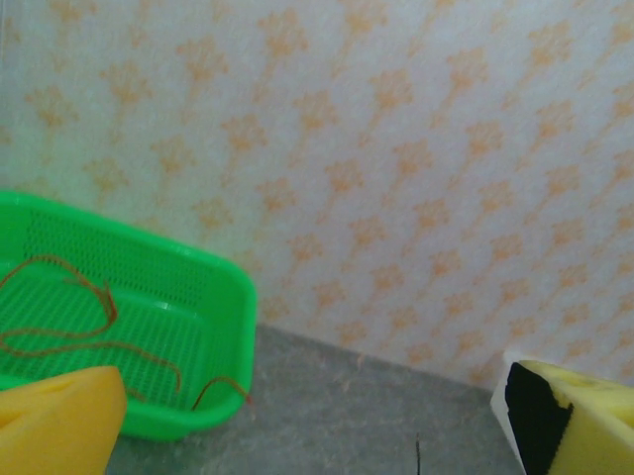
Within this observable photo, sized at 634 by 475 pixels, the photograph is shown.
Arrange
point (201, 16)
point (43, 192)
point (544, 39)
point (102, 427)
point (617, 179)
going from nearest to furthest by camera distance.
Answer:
point (102, 427) < point (201, 16) < point (544, 39) < point (43, 192) < point (617, 179)

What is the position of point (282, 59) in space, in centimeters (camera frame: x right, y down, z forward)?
(-3.4, -20.5, 44.5)

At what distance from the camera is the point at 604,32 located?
447 mm

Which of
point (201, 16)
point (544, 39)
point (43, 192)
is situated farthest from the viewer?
point (43, 192)

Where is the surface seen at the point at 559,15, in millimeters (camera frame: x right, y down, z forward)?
(279, -252, 436)

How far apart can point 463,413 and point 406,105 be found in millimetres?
537

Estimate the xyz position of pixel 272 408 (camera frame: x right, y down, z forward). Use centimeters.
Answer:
(-5.3, 22.8, 52.1)

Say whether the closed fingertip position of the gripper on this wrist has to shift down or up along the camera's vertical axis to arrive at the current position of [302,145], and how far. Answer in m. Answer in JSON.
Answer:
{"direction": "up", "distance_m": 0.153}

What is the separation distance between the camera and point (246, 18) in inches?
16.55

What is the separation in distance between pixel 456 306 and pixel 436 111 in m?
0.335

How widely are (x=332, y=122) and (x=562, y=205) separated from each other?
36.4 cm

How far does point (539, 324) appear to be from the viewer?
2.268 ft

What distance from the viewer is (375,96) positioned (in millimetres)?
472

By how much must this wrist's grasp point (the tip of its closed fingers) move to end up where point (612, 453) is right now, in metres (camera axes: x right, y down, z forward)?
(0.046, -0.001, -0.033)

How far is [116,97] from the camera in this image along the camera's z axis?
0.455m

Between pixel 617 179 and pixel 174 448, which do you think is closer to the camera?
pixel 174 448

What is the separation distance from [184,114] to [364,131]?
0.222 meters

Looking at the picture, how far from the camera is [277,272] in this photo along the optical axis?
0.599 m

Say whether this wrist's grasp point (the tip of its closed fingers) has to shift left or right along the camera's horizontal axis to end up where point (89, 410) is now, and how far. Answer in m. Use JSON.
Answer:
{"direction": "left", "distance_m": 0.047}

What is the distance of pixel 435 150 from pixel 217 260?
339mm

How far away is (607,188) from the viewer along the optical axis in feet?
1.821

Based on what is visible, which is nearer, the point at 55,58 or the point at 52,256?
the point at 55,58

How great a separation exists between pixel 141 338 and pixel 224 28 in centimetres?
39.6

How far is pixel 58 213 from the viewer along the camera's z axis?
1.660 ft

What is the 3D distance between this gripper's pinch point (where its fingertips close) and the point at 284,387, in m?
0.501

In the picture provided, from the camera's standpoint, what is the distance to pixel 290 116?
0.479 meters

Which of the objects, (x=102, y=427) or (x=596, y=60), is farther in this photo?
(x=596, y=60)
